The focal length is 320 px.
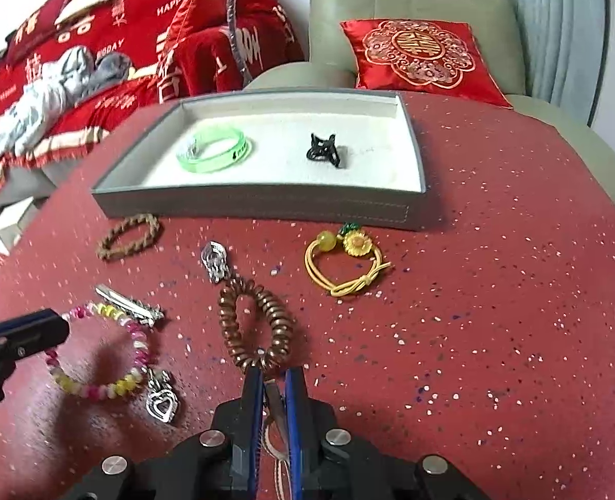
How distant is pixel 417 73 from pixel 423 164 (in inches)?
21.31

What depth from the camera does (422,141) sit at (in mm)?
332

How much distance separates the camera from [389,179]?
27.4 cm

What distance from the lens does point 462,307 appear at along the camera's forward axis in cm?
18.6

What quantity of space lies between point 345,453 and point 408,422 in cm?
9.9

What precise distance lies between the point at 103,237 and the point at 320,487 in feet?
0.940

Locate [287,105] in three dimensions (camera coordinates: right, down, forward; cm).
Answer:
(-2.1, -18.8, 38.0)

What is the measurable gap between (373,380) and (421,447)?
4.6 centimetres

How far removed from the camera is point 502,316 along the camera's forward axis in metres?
0.179

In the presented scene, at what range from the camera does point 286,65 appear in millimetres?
762

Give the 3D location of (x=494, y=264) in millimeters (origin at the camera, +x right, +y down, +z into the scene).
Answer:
(141, 5, 209)

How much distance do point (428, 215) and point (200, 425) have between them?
0.223m

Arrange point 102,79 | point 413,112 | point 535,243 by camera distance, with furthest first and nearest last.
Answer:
1. point 102,79
2. point 413,112
3. point 535,243

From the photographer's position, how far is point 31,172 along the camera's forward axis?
3.331ft

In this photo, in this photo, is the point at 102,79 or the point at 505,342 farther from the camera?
the point at 102,79

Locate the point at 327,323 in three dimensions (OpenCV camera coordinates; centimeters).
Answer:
(1.2, 4.3, 18.5)

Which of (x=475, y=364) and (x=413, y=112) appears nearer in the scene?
(x=475, y=364)

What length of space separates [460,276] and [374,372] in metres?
0.095

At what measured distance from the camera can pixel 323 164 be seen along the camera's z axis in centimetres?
29.2

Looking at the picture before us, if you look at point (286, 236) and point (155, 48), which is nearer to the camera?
point (286, 236)

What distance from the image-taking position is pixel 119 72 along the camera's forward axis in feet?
3.678

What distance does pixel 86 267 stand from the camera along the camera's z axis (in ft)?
0.764

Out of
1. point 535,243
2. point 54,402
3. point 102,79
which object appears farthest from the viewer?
point 102,79
